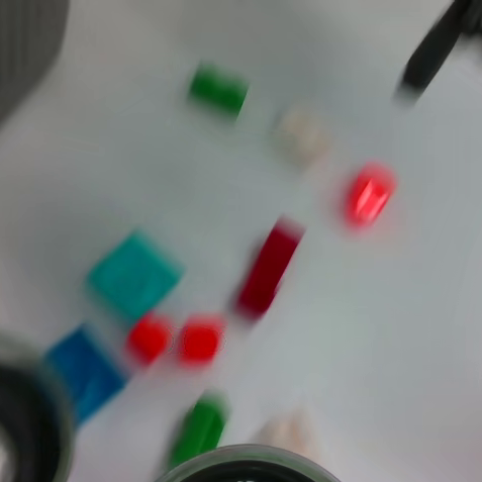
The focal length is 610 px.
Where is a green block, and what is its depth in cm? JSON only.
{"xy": [220, 90], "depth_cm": 35.5}
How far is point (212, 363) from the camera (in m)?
0.283
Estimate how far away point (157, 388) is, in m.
0.270
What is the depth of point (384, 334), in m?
0.318
